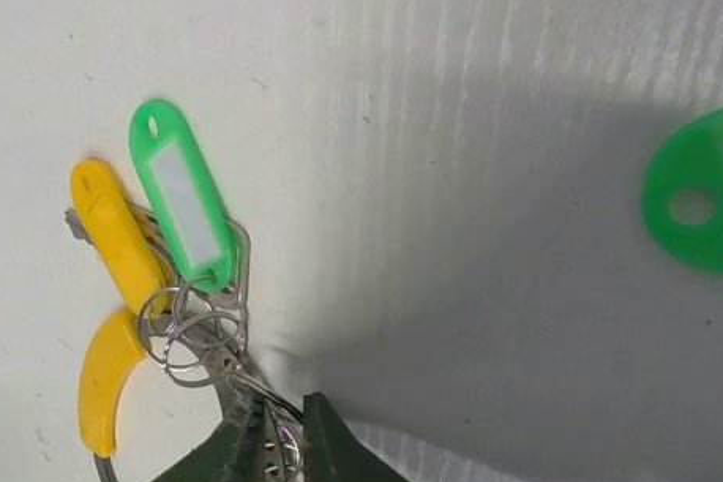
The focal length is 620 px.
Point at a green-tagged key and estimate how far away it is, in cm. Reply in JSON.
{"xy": [180, 187], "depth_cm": 14.9}
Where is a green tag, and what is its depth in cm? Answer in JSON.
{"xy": [709, 182], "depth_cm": 8.2}
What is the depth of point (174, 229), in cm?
15.5
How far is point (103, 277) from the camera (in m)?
0.195
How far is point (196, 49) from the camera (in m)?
0.134
